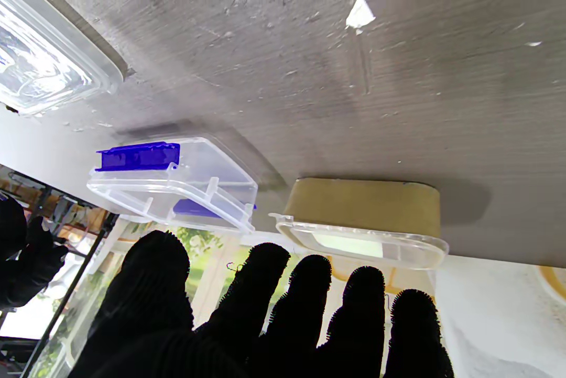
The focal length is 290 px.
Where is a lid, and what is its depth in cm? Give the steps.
Pixel: (428, 251)
Edge pixels: (280, 232), (444, 256)
Size in the image = √((444 − 280)² + (256 − 232)²) = 166 px
Real size ≈ 16.0 cm
Distance from the camera = focal length × real size ÷ size in the image = 290 × 16.0 ÷ 166 = 28.0 cm
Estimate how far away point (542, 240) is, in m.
0.295
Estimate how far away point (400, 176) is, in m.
0.262
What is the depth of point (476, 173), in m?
0.225
